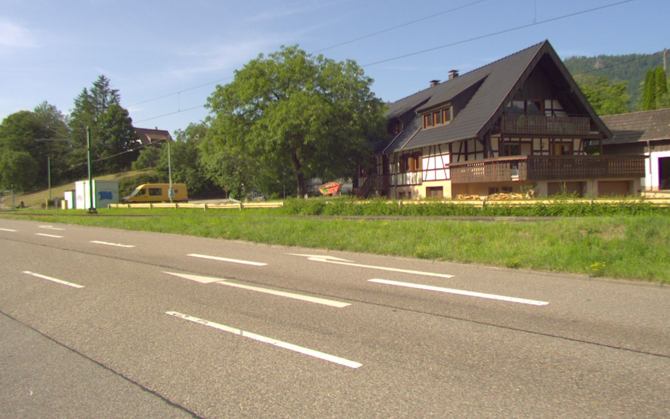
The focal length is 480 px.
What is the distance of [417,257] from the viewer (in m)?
9.78

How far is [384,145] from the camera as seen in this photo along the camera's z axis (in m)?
37.4

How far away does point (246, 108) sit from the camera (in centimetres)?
3862

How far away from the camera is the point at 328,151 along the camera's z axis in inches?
1453

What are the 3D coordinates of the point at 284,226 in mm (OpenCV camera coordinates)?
(-1476, 476, 14098)

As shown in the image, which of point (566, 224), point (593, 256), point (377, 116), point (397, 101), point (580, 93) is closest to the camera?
point (593, 256)

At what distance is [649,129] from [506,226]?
26495 millimetres

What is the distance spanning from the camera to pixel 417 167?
34.2m

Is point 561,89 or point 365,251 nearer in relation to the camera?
point 365,251

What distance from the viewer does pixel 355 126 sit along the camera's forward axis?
34.7 m

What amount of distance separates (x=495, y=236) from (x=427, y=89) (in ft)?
104

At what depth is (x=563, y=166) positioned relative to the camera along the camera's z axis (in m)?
25.8

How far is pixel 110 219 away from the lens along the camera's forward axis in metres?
21.3

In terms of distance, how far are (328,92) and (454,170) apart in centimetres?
1268

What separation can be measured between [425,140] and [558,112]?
28.0ft

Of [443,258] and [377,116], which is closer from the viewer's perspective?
[443,258]

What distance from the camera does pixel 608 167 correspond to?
26.9 metres

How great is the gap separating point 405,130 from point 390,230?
26151 millimetres

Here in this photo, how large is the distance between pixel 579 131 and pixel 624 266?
24.4m

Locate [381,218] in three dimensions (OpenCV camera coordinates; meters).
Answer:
(1.27, 0.23, 13.20)

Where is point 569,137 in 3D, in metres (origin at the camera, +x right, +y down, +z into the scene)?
(15.14, -4.54, 31.20)

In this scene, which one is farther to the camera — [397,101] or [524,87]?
[397,101]

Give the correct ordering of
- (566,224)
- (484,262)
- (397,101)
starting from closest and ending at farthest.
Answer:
(484,262), (566,224), (397,101)
